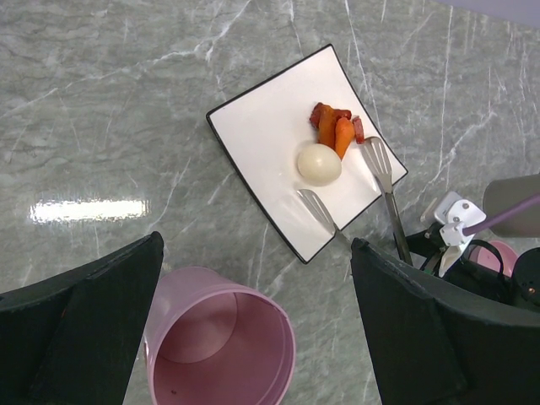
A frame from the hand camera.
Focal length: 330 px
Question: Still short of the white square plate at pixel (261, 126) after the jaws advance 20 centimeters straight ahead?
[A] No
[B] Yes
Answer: B

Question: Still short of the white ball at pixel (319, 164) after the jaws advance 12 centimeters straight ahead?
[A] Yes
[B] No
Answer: A

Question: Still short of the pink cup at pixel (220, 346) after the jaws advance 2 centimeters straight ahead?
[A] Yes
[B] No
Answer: A

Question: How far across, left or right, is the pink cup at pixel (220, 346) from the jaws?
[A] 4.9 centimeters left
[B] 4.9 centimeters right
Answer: A

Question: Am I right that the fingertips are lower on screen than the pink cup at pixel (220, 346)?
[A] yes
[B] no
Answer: B

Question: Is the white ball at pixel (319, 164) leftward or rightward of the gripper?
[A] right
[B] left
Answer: A

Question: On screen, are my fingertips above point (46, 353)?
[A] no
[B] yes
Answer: B

